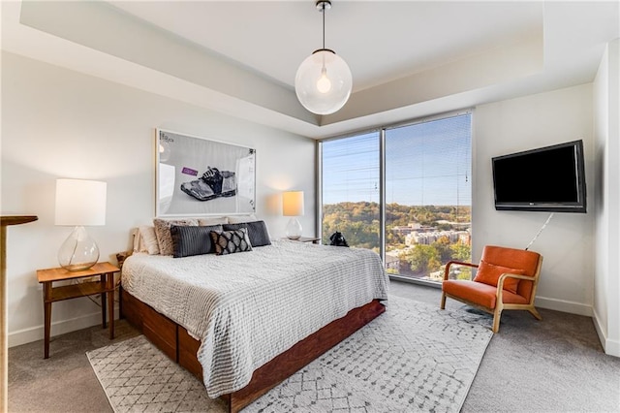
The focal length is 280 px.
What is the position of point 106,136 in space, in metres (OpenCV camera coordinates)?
(-2.16, -0.74, 3.00)

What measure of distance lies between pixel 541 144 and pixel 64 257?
5.16m

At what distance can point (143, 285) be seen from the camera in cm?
247

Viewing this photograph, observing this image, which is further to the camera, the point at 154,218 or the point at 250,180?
the point at 250,180

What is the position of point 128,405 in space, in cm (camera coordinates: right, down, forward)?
(-112, 122, 174)

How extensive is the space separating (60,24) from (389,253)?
4727mm

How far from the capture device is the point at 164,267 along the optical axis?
8.18 ft

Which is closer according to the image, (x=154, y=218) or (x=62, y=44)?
(x=62, y=44)

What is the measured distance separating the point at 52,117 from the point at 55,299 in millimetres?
1672

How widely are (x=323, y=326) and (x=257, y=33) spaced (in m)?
2.81

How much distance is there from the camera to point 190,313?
1.85 meters

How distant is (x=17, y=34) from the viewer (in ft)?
7.25

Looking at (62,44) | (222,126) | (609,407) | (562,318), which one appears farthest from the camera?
(222,126)

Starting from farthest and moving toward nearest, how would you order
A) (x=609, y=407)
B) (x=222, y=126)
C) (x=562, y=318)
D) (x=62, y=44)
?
(x=222, y=126) > (x=562, y=318) > (x=62, y=44) > (x=609, y=407)

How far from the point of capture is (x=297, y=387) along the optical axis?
6.29 ft

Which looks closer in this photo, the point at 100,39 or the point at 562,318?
the point at 100,39

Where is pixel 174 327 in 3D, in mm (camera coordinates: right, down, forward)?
(-995, 888, 2088)

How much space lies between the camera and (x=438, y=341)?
8.32 ft

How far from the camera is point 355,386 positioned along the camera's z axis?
1928 millimetres

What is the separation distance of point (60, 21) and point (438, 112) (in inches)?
168

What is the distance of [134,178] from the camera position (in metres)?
3.22

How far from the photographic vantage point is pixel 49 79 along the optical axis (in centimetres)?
266

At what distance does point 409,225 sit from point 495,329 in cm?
201
